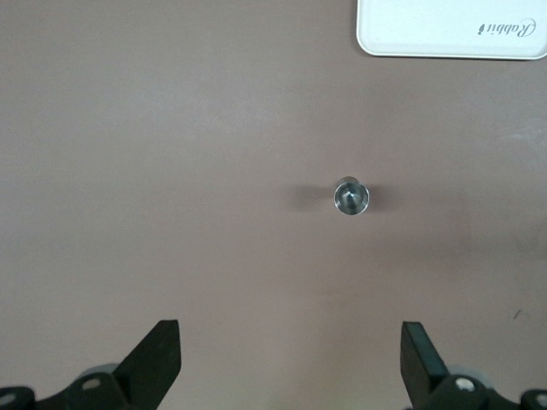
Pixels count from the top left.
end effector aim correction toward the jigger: Right by 0.059 m, then up by 0.036 m
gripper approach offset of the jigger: 0.356 m
